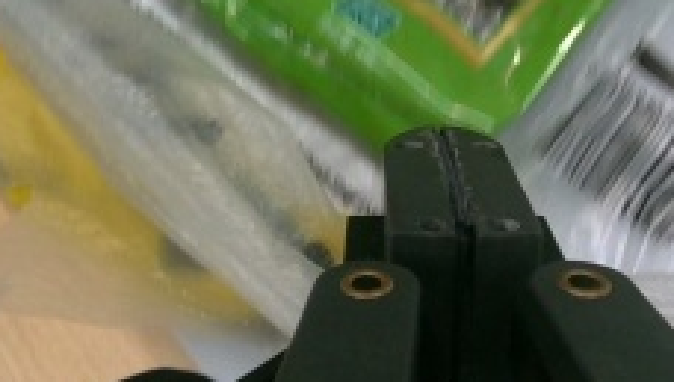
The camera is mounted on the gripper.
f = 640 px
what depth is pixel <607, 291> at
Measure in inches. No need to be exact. Around 3 in.
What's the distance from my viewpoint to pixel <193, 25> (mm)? Around 160 mm.
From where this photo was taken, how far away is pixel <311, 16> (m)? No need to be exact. Around 0.13 m.
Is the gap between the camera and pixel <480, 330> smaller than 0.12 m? Yes.
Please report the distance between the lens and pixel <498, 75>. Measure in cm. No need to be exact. Around 11 cm.
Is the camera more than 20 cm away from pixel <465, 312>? No.
